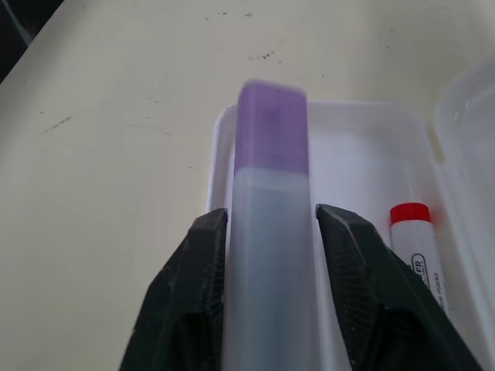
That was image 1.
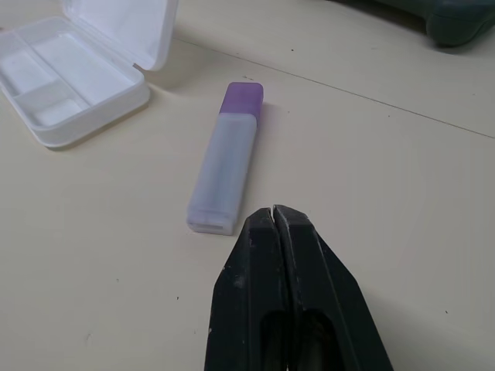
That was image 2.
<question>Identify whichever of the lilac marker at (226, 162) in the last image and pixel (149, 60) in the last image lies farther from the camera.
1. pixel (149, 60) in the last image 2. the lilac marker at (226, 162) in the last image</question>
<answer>1</answer>
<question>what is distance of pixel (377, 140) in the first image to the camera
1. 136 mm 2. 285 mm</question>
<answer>1</answer>
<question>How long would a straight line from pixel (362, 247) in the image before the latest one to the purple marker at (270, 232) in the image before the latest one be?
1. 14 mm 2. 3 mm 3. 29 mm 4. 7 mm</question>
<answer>3</answer>
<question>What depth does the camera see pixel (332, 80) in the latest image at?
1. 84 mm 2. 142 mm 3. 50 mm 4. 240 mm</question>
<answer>4</answer>
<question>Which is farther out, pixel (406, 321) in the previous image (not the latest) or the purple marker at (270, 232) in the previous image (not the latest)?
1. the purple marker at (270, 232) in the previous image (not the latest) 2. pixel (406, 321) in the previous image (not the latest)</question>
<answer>1</answer>
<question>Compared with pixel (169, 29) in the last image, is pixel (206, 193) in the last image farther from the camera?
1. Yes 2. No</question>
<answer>2</answer>
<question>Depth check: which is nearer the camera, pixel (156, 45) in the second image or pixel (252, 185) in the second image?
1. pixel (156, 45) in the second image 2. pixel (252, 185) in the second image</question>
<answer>2</answer>
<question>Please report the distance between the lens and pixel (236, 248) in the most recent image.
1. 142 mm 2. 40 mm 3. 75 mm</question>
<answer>3</answer>
